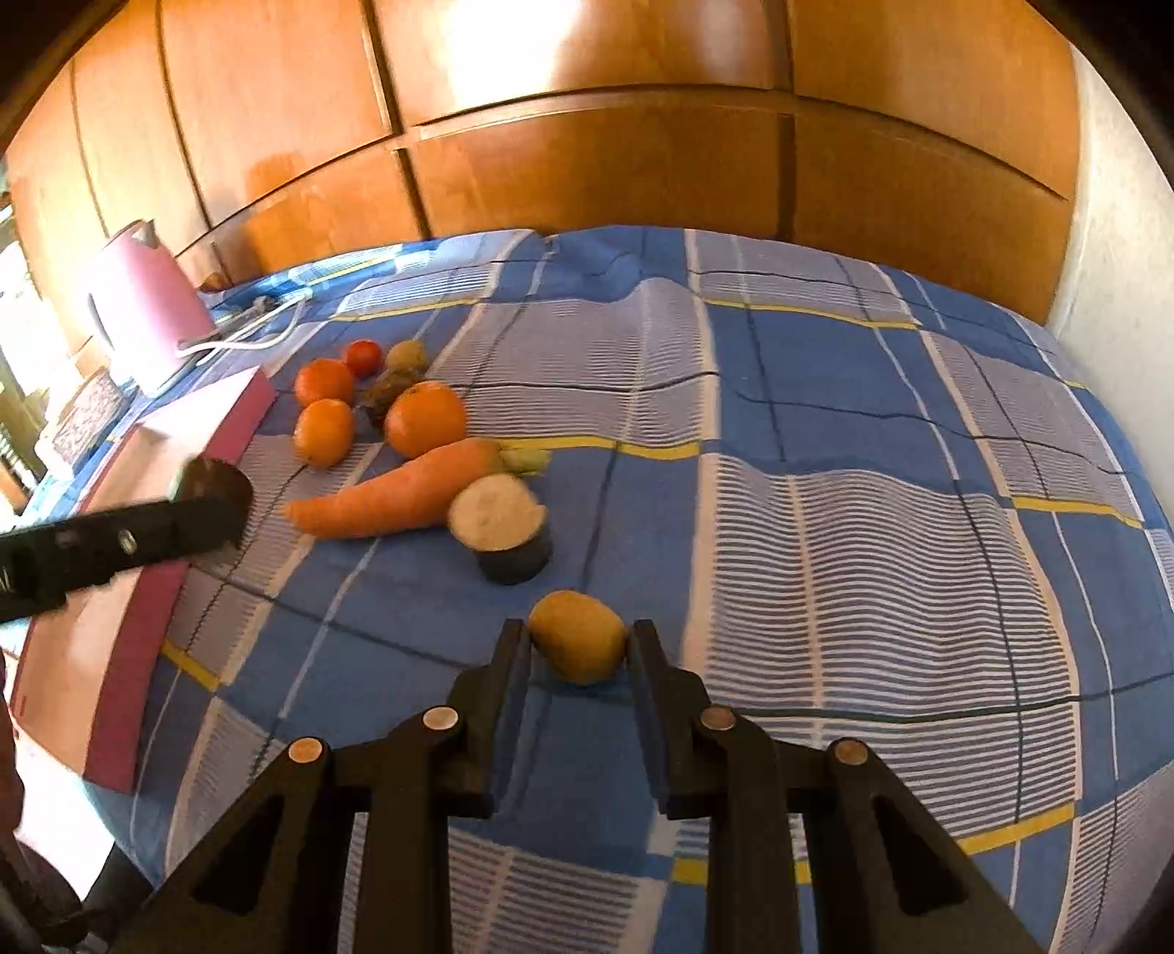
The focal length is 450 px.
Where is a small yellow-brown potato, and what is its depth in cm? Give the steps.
Location: (578, 635)
Edges: (541, 599), (615, 673)
Span in pixels = sqrt((615 - 541)^2 + (673 - 599)^2) = 105 px
Real span ≈ 2.9 cm
Depth = focal length * real span / span in pixels = 450 * 2.9 / 105 = 12.4 cm
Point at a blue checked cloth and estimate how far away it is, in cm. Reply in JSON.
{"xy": [881, 514], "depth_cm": 15.5}
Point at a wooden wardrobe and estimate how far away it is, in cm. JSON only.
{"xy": [588, 147], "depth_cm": 33.0}
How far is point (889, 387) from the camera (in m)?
0.207
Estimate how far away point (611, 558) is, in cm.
15.9
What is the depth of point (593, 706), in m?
0.124
